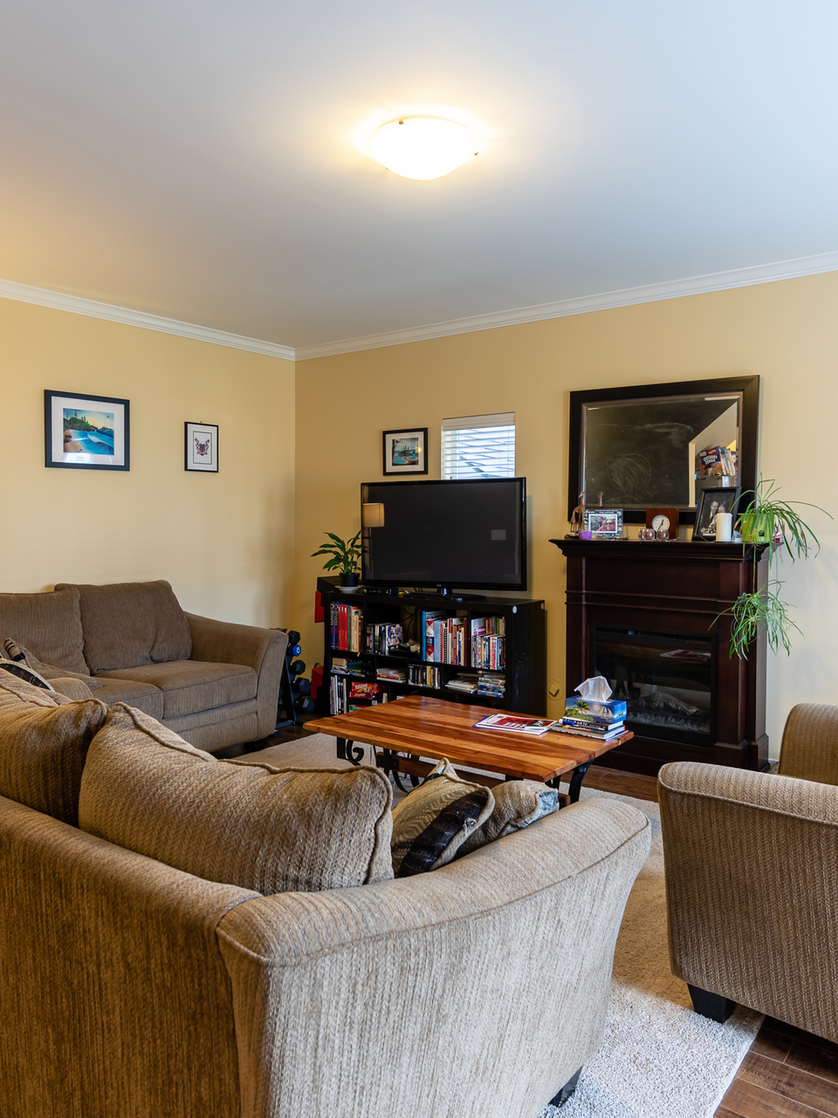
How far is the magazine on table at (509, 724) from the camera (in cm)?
344.9
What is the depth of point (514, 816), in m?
1.592
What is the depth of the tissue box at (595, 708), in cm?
339.3
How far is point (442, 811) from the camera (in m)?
1.485
